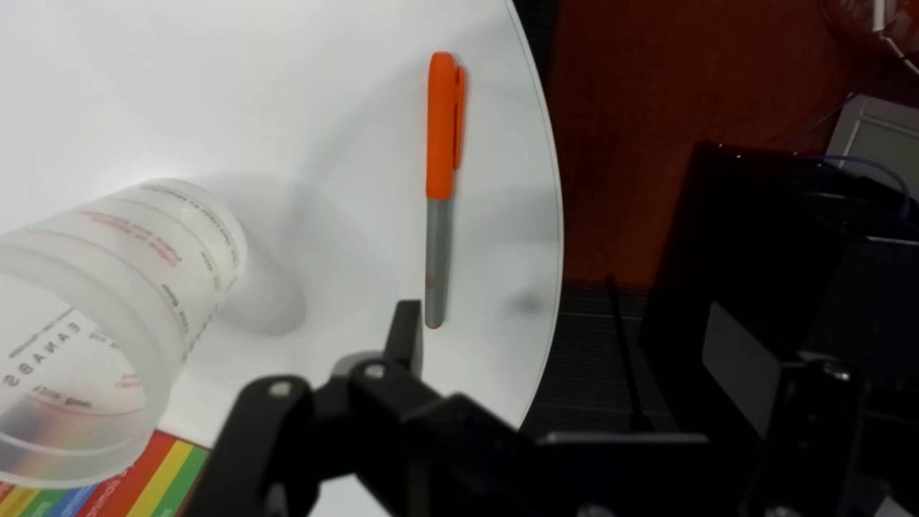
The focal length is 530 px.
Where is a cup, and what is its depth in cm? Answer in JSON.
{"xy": [150, 250], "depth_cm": 19.5}
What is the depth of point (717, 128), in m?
1.01
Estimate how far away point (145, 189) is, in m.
0.24
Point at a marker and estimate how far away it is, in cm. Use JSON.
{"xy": [441, 164], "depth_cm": 24.3}
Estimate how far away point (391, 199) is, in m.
0.26
